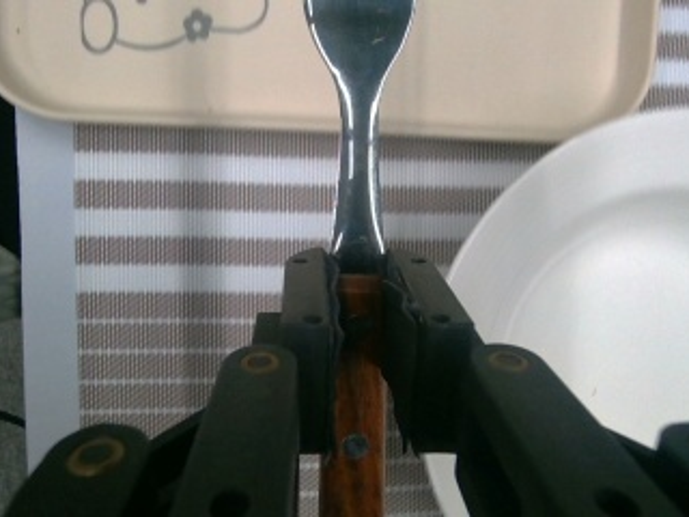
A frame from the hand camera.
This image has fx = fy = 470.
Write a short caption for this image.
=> Gripper holding a wooden-handled utensil
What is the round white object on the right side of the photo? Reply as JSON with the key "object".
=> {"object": "plate"}
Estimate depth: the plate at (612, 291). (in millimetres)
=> 215
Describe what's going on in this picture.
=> A black two-fingered gripper is holding a metal utensil by its brown wooden handle. Below it is a brown and white striped placemat, with a white plate on the right. A cream tray with a grey line drawing lies across the top of the view.
